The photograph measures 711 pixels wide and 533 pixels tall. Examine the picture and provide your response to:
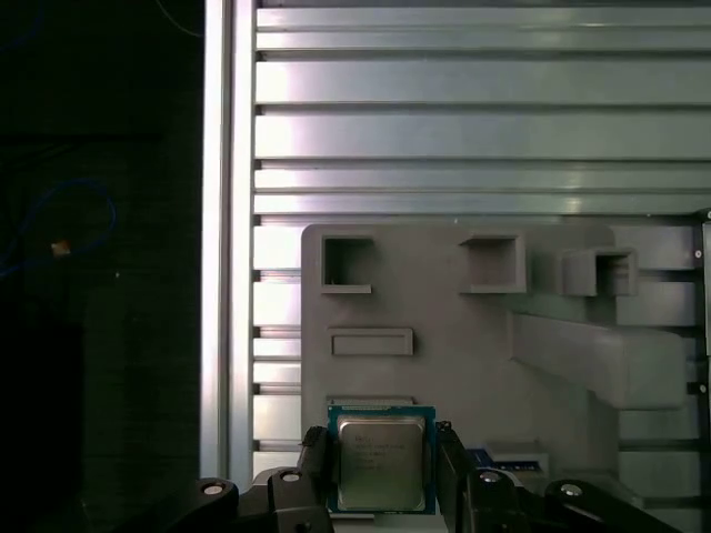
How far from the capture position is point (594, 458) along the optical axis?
29.9 centimetres

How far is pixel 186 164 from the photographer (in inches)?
46.01

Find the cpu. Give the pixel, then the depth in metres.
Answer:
(380, 464), 0.148 metres

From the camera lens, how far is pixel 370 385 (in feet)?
0.98

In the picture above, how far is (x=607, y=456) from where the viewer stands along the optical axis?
0.30 meters

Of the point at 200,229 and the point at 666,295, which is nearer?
the point at 666,295

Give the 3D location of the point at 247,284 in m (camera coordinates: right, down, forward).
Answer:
(-0.077, 0.009, 0.311)

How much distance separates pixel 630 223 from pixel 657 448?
0.16 meters

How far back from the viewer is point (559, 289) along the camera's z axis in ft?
0.98

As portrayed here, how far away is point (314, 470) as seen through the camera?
4.66 inches

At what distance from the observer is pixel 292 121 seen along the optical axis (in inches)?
12.42

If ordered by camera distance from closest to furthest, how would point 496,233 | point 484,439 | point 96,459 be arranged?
point 496,233
point 484,439
point 96,459

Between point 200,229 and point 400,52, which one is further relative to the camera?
point 200,229

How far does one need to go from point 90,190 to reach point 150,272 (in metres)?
0.28

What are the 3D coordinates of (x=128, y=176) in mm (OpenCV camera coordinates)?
(-611, -257, 1172)

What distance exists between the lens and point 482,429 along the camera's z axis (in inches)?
11.79

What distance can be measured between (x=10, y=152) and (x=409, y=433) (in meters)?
1.45

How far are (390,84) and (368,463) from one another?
0.26 meters
